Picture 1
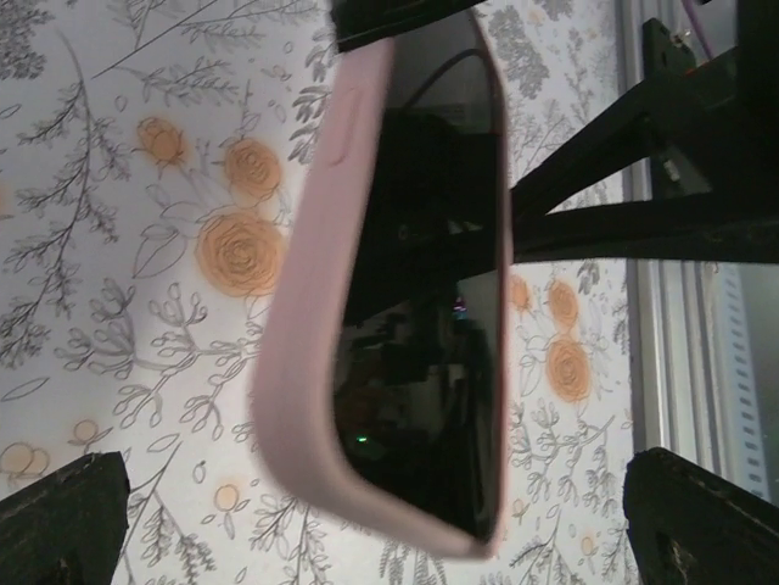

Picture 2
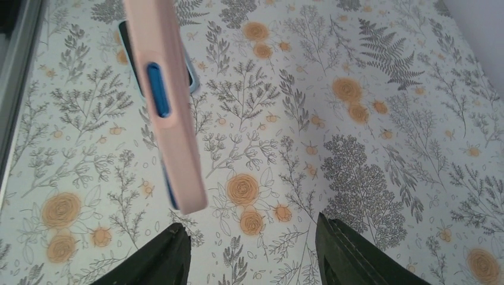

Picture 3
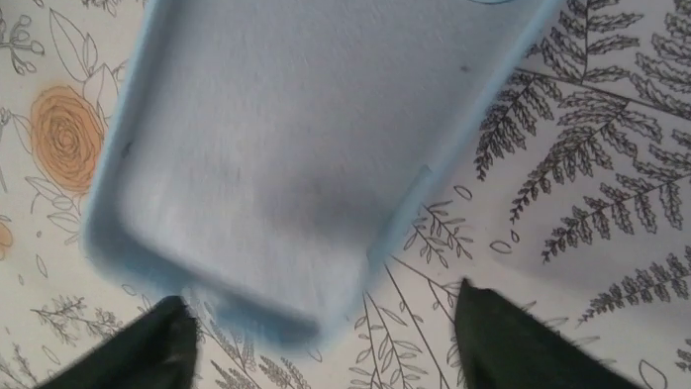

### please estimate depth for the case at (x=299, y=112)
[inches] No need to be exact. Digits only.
5

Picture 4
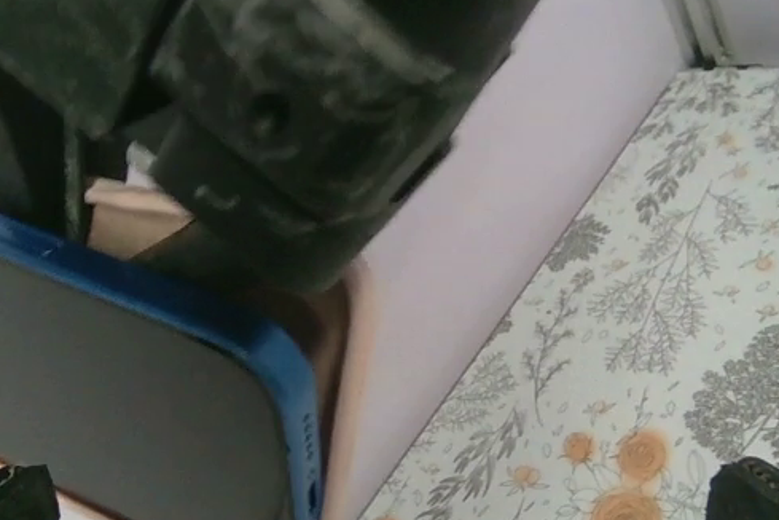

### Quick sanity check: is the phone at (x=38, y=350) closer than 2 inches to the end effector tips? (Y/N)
N

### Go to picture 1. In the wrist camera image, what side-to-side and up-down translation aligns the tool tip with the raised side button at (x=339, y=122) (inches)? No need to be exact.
0 to the left, then 2 up

